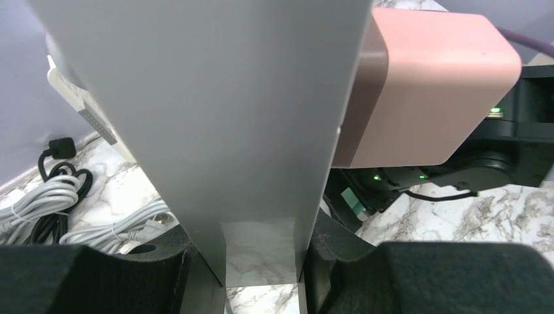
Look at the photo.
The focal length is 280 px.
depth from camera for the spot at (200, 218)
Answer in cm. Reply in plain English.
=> Roughly 7.5 centimetres.
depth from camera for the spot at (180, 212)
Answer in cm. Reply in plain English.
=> Roughly 7.2 centimetres.
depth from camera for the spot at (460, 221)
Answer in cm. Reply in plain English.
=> Roughly 45.1 centimetres.
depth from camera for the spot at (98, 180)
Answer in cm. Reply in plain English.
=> Roughly 47.8 centimetres.
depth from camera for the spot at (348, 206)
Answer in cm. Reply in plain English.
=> Roughly 36.7 centimetres.
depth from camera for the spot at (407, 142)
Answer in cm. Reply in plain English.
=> Roughly 8.2 centimetres.
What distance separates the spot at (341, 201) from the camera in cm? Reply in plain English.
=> About 36.5 centimetres.
